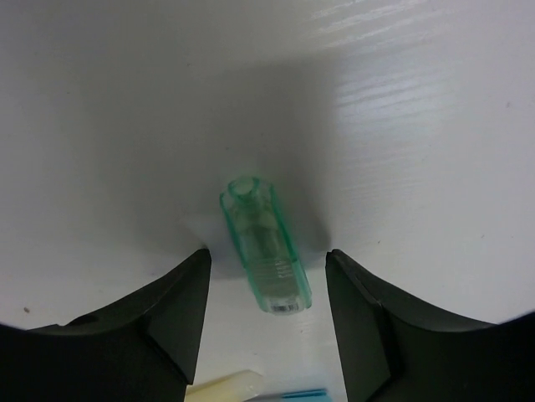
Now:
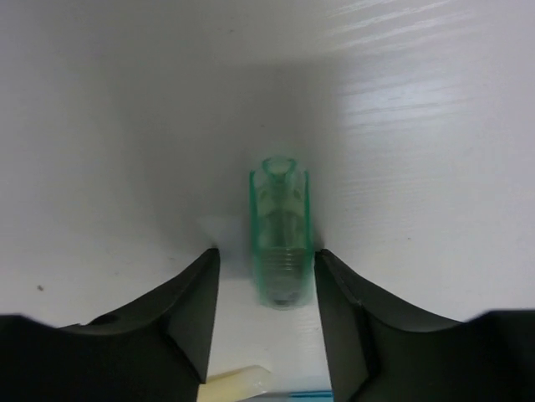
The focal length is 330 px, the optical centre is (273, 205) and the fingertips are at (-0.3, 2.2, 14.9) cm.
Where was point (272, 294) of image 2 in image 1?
[269, 300]
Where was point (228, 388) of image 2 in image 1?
[219, 393]
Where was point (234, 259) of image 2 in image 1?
[228, 259]
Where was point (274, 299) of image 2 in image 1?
[271, 305]
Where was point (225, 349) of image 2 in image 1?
[215, 355]
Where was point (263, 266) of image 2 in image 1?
[254, 275]
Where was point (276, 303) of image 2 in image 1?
[273, 309]
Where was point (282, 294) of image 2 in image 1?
[279, 300]
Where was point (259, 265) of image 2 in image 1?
[250, 273]
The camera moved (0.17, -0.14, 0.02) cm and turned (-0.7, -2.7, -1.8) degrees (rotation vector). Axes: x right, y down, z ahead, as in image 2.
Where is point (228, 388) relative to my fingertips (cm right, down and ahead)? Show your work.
Same point in image 1: (219, 393)
Lens distortion: small
Without the rotation = (219, 393) rotated by (0.7, 2.7, 1.8) degrees = (229, 385)
Parallax in y = 385 - 388 = -3 px, too small to triangulate
Depth ≈ 25.2 cm
Right of the camera = (x - centre x) · depth / focal length = (228 - 273) · 25.2 / 330 = -3.4 cm
Down from the camera = (y - centre y) · depth / focal length = (388 - 205) · 25.2 / 330 = 14.0 cm
Offset = (right, down, depth) - fingertips = (-3.4, 14.0, 25.2) - (-0.3, 2.2, 14.9) = (-3.1, 11.8, 10.3) cm
Between the fingers? no
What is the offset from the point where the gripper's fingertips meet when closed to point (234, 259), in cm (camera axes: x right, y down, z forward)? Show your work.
Same point in image 1: (228, 259)
Lens distortion: small
Without the rotation = (228, 259) rotated by (0.7, 2.7, 1.8) degrees = (242, 253)
Parallax in x = 242 - 234 = 8 px, too small to triangulate
Depth ≈ 15.3 cm
Right of the camera = (x - centre x) · depth / focal length = (234 - 273) · 15.3 / 330 = -1.8 cm
Down from the camera = (y - centre y) · depth / focal length = (259 - 205) · 15.3 / 330 = 2.5 cm
Offset = (right, down, depth) - fingertips = (-1.8, 2.5, 15.3) - (-0.3, 2.2, 14.9) = (-1.5, 0.3, 0.4) cm
Between the fingers? yes
